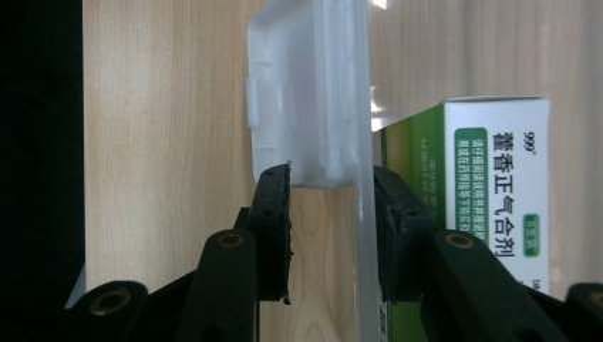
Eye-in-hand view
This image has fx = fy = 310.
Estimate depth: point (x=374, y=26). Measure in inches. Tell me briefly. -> It's 6.9 inches away.
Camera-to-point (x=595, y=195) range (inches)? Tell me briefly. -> It's 7.0 inches away.
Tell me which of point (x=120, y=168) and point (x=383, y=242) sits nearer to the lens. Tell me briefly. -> Point (x=383, y=242), it seems.
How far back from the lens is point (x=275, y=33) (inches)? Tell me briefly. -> About 4.6 inches from the camera.
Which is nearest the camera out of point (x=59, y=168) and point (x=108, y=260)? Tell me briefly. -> Point (x=108, y=260), by the look of it.
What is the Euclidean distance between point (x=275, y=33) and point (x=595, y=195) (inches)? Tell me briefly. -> About 7.9 inches.
